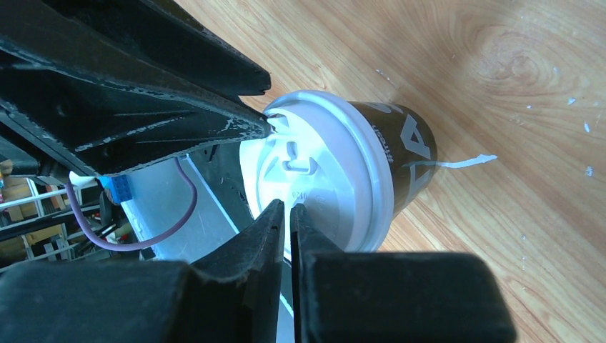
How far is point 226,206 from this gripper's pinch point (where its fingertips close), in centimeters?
27.4

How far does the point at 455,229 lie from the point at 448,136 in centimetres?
6.1

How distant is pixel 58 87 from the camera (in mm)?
108

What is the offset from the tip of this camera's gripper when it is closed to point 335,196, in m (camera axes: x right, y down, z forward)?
(0.021, -0.007, -0.021)

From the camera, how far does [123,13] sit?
121 millimetres

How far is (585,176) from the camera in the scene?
0.482 ft

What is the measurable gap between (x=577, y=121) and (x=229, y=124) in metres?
0.163

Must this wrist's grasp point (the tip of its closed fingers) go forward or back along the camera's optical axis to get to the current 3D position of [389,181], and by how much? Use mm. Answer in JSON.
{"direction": "back", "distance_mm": 24}

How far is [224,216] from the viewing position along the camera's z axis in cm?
42.2

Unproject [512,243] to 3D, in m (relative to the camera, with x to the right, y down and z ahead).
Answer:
(0.123, 0.043, 0.177)

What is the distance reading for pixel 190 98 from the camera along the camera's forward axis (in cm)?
11.7

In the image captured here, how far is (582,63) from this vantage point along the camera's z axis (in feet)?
0.453

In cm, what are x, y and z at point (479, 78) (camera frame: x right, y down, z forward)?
(9.9, -5.1, 16.8)

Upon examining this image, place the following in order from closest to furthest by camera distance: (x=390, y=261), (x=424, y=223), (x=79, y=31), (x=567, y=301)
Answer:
(x=390, y=261)
(x=79, y=31)
(x=567, y=301)
(x=424, y=223)

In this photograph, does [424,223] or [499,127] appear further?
[424,223]

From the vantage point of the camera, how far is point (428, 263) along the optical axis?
0.110ft

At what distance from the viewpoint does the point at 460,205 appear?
0.193 m

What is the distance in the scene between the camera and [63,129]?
0.112 m

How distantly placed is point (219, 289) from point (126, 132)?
104 mm

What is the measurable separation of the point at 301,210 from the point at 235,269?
60 millimetres

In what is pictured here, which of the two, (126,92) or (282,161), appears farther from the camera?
(282,161)

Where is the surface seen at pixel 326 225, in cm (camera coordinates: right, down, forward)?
(1.2, 2.5, 13.7)

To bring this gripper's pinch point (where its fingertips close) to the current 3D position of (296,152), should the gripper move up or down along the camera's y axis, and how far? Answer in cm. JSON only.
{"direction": "up", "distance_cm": 2.6}

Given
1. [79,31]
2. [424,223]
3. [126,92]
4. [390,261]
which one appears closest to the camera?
[390,261]

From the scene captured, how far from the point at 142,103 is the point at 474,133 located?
0.173 metres

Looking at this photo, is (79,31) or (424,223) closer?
(79,31)

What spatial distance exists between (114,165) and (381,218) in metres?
0.122
